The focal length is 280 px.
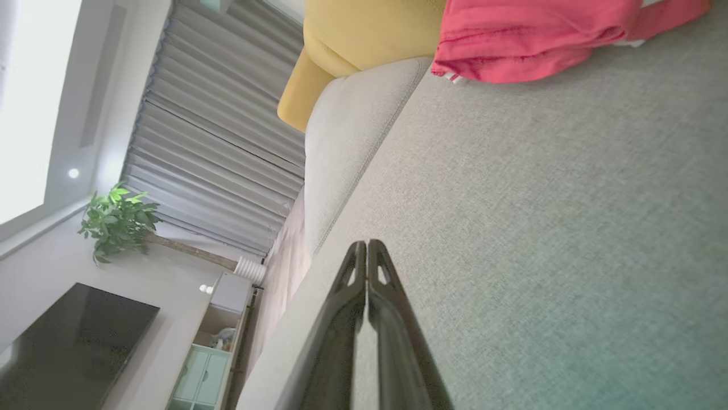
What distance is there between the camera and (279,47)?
10.012 feet

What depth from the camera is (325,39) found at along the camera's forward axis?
1.24 m

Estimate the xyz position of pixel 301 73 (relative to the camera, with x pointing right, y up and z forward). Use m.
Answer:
(-0.550, 1.346, 2.431)

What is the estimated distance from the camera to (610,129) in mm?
132

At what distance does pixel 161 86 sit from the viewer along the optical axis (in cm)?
300.9

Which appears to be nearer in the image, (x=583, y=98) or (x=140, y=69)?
(x=583, y=98)

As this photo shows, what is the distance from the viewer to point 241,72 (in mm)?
3086

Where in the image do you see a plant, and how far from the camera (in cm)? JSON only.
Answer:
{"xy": [116, 220], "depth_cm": 264.3}

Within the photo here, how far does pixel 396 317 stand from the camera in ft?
0.23

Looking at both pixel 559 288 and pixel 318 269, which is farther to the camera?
pixel 318 269

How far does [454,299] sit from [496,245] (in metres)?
0.04

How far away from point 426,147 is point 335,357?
0.799ft

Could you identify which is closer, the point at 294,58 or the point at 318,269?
the point at 318,269

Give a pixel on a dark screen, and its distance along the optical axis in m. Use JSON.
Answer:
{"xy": [68, 341], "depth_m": 1.935}

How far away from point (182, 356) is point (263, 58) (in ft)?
10.13

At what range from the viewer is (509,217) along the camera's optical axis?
162mm

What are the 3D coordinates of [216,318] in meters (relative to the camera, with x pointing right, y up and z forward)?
(-1.415, -0.870, 2.667)

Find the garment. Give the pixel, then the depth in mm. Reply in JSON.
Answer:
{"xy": [541, 33], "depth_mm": 152}

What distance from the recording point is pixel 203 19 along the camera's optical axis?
2.82 m
